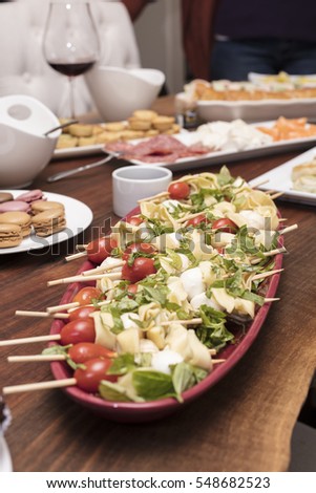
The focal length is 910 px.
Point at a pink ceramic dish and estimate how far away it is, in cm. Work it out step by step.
Pixel: (164, 403)
Opposite edges: (69, 397), (265, 319)
Apparent size = sqrt((265 - 69)^2 + (397 - 319)^2) = 211 px
Physical size ≈ 19.5 cm
Depth = focal length * physical size / apparent size = 910 * 19.5 / 211 = 84.1 cm
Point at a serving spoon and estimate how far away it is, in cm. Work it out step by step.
Pixel: (81, 169)
Opposite edges: (47, 180), (118, 154)
Apparent size = sqrt((118 - 47)^2 + (180 - 154)^2) = 76 px
Physical size ≈ 12.3 cm
Depth = focal length * physical size / apparent size = 910 * 12.3 / 76 = 147.3 cm
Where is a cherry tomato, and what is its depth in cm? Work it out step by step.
Pixel: (88, 351)
Opposite edges: (68, 352), (112, 351)
Apparent size = sqrt((112 - 68)^2 + (352 - 351)^2) = 44 px
Physical size ≈ 4.3 cm
Depth = focal length * physical size / apparent size = 910 * 4.3 / 44 = 88.9 cm
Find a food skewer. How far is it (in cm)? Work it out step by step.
Pixel: (84, 278)
Opposite edges: (47, 282), (120, 274)
Apparent size = sqrt((120 - 47)^2 + (282 - 274)^2) = 73 px
Physical size ≈ 8.1 cm
Depth = focal length * physical size / apparent size = 910 * 8.1 / 73 = 101.0 cm
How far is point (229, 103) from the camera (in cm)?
181.9
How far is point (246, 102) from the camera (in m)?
1.82
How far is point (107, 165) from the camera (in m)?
1.58
